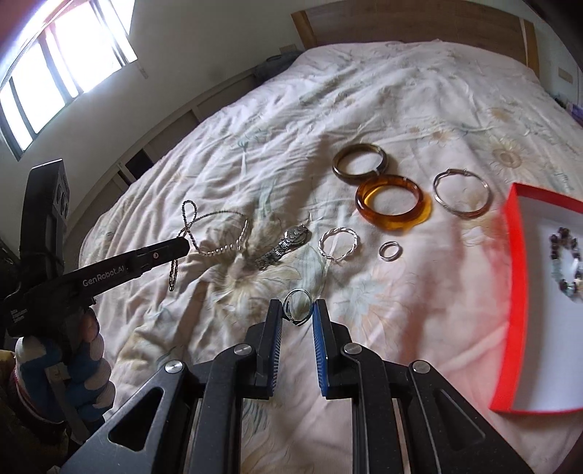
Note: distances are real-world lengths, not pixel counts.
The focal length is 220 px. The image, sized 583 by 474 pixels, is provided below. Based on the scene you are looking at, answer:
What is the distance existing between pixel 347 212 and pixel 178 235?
0.784 feet

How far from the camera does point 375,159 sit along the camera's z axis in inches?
10.46

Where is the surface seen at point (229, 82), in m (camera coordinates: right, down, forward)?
(-0.533, -1.306, 1.352)

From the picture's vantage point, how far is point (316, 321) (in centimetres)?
10.7

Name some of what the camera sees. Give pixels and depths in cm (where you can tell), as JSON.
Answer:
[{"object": "rumpled floral bed", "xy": [419, 91], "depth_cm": 37.6}, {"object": "brown bangle", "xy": [359, 165]}]

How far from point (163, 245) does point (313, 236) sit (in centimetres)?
14.7

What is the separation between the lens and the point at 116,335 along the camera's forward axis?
0.233m

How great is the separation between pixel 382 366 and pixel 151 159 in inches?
61.56

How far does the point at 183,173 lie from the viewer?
0.437 meters

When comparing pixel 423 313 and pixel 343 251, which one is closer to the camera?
pixel 423 313

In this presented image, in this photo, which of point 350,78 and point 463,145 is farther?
point 350,78

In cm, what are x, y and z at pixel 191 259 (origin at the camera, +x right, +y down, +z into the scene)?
(-12.1, 1.2, 23.9)

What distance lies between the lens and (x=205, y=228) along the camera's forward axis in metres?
0.264

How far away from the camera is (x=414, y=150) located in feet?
0.837

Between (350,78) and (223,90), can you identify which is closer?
(350,78)

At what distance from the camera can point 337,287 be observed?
19.2 cm

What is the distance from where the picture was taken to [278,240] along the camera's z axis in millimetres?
246

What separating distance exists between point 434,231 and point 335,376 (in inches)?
6.84
